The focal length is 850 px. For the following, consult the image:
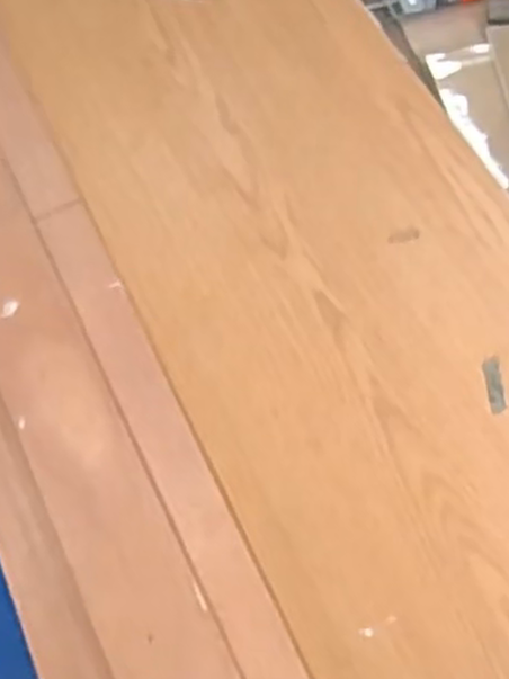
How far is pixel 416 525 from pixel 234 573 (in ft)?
0.62

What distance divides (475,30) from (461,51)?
0.04m

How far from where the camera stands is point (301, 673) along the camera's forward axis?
79.7 cm

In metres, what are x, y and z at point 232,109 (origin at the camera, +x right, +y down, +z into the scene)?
(-0.028, -0.299, 1.094)

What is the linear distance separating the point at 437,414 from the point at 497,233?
0.791 ft

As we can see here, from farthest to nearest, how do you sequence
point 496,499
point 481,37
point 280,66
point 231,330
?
point 481,37 > point 280,66 > point 231,330 > point 496,499

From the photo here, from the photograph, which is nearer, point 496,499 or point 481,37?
point 496,499

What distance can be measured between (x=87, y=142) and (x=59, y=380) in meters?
0.34

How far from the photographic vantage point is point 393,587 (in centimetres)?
84.1

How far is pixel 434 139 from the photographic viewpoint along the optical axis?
1.04 metres

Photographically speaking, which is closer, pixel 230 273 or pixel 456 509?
pixel 456 509

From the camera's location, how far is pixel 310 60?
43.62 inches

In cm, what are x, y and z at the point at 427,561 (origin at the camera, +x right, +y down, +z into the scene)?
(17.2, 22.0, 84.7)

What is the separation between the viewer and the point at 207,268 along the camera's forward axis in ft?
3.29

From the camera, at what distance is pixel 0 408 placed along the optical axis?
3.022 feet

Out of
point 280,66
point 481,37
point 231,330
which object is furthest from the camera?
point 481,37

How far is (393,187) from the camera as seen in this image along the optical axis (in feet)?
3.35

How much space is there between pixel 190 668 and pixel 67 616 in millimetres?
132

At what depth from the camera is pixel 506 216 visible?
995mm

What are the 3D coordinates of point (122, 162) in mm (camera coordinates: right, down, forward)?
(-167, -224, 1073)

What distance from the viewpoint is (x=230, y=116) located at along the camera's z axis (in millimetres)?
1089

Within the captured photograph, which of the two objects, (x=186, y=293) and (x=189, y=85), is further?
(x=189, y=85)

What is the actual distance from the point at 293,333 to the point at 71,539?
1.051ft
